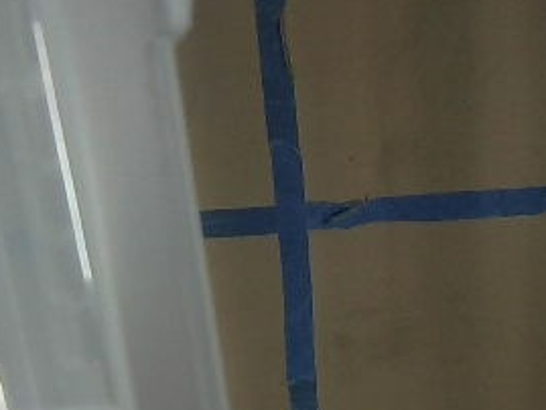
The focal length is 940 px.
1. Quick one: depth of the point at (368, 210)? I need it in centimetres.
Roughly 31.4 cm
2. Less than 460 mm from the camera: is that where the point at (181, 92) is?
Yes
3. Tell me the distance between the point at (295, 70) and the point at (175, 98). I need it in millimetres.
Roughly 39 mm
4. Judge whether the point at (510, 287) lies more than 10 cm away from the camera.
Yes
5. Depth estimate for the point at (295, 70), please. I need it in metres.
Roughly 0.299 m
